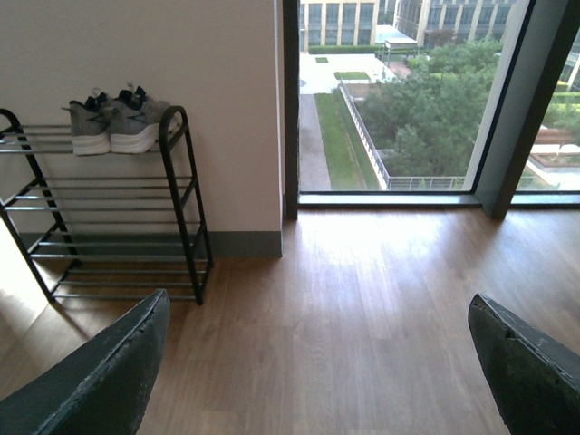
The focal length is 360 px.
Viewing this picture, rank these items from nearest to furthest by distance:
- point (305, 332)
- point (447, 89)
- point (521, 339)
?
point (521, 339), point (305, 332), point (447, 89)

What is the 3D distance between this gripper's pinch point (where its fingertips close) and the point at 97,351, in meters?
0.055

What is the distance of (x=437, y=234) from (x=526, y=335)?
144.9cm

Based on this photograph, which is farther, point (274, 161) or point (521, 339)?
point (274, 161)

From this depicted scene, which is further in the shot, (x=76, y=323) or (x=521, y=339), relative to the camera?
(x=76, y=323)

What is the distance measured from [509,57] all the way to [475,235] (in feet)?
2.162

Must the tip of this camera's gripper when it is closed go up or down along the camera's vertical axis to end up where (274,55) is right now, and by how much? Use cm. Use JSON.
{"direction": "up", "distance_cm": 43.5}

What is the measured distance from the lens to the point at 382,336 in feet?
3.275

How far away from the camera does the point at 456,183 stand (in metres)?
1.540

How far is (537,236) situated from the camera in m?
1.411

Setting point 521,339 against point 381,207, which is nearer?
point 521,339

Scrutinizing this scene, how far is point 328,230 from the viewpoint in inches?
56.73

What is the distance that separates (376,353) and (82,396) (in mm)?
981

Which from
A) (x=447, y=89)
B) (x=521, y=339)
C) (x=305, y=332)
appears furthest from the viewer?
(x=447, y=89)

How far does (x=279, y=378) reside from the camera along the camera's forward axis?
2.917 feet

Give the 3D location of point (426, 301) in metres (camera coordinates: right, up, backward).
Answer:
(0.421, -0.246, -1.115)

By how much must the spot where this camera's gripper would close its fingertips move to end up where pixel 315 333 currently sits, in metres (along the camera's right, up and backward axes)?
(0.063, -0.290, -0.906)

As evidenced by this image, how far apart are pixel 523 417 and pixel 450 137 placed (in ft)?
5.009

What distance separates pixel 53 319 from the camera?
41.49 inches

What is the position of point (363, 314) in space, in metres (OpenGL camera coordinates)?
(0.218, -0.273, -1.070)

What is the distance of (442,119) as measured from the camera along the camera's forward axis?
55.17 inches

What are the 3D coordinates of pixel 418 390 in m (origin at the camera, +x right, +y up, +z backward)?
(0.309, -0.406, -0.865)

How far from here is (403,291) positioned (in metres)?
1.153

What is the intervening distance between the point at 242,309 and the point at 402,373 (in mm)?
479

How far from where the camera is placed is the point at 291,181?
143.4 centimetres

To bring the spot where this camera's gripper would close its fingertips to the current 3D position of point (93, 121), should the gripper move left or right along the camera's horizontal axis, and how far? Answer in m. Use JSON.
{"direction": "left", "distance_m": 0.432}

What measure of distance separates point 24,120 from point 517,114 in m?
1.567
